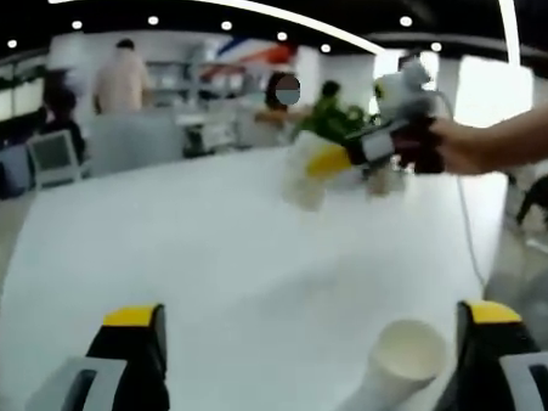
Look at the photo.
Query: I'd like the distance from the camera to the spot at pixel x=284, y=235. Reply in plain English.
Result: The spot at pixel x=284, y=235 lies at roughly 582mm from the camera.
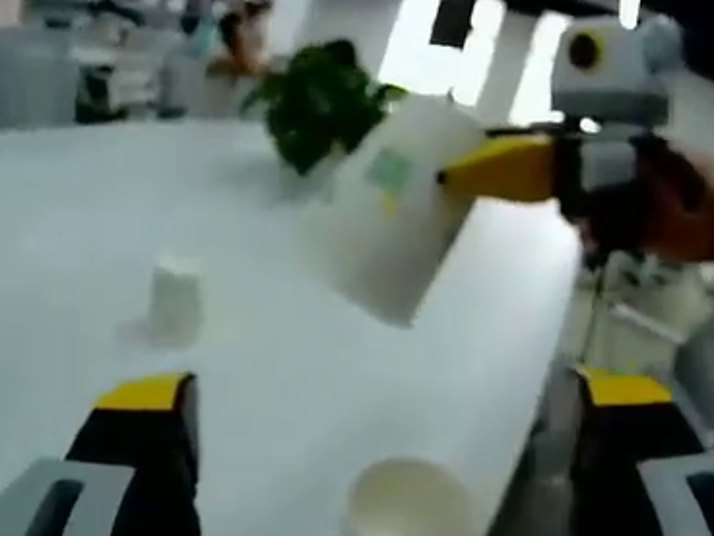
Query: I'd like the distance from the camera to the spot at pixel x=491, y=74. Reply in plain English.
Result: The spot at pixel x=491, y=74 lies at roughly 4915mm from the camera.
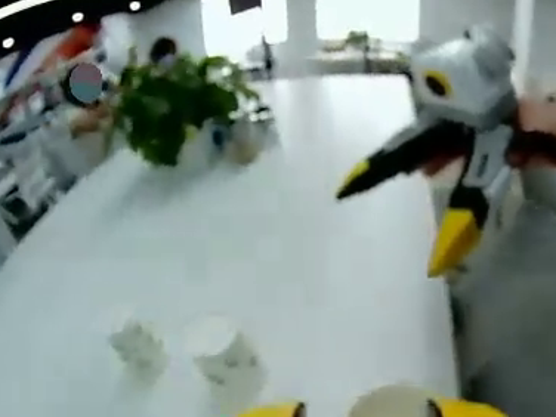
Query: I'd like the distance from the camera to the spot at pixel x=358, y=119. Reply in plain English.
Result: The spot at pixel x=358, y=119 lies at roughly 972mm from the camera.
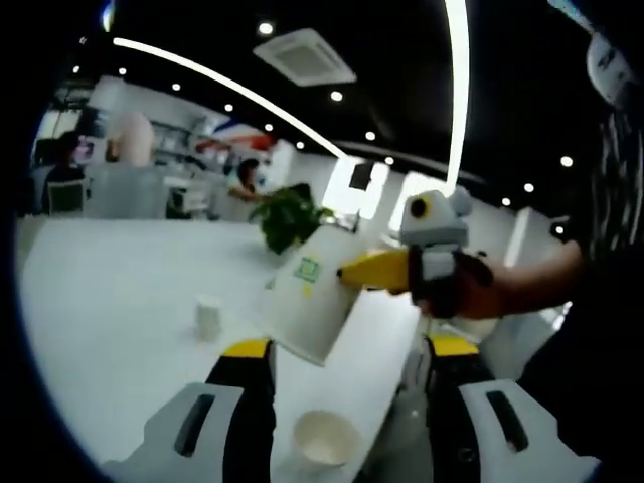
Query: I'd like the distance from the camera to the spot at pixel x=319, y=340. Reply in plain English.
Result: The spot at pixel x=319, y=340 lies at roughly 120mm from the camera.
